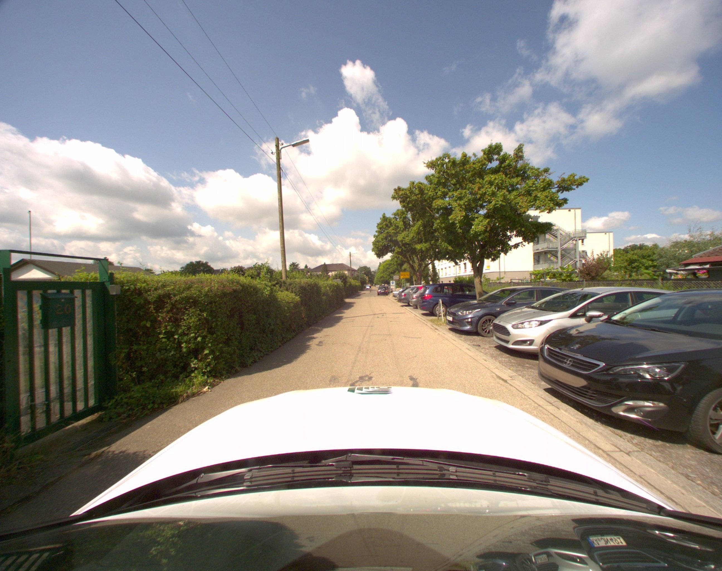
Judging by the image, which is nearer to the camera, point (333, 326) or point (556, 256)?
point (333, 326)

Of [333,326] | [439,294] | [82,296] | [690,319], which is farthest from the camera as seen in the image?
[439,294]

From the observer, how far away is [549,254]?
39.3 metres

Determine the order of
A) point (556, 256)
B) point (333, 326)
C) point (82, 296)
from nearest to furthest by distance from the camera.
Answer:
point (82, 296), point (333, 326), point (556, 256)

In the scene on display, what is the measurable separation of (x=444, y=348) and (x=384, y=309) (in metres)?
11.5

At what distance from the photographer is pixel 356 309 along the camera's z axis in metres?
18.0

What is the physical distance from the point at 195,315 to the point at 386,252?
69.9ft

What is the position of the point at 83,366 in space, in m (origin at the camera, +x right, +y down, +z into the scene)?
(-3.60, 1.04, 3.44)

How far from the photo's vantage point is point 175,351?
13.9ft

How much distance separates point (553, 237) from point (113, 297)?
47.6 meters

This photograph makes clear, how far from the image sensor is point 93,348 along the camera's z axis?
3558mm

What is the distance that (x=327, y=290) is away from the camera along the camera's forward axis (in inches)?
612

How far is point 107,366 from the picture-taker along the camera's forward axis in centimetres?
370

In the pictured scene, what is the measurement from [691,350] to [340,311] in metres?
14.7

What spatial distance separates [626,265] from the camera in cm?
2516

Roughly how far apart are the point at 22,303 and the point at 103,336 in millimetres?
1011

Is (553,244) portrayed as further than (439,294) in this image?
Yes

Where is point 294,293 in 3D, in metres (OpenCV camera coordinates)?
(-2.43, 0.33, 9.21)

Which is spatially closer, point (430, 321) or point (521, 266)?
point (430, 321)

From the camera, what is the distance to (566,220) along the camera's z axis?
39.3 metres

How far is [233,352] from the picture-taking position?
507 centimetres

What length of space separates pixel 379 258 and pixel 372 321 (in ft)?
52.5

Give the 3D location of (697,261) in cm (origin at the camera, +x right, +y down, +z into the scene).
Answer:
(1071, -70, 874)
